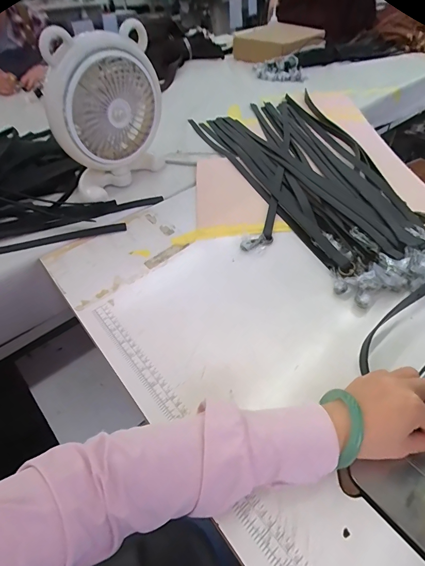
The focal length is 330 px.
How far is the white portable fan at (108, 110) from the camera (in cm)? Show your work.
Edge pixels: (90, 31), (105, 201)
Physical size ≈ 33.1 cm
Size in the image = sqrt((105 - 90)^2 + (201 - 31)^2) = 171 px
Depth = focal length * physical size / size in the image = 330 * 33.1 / 171 = 63.9 cm
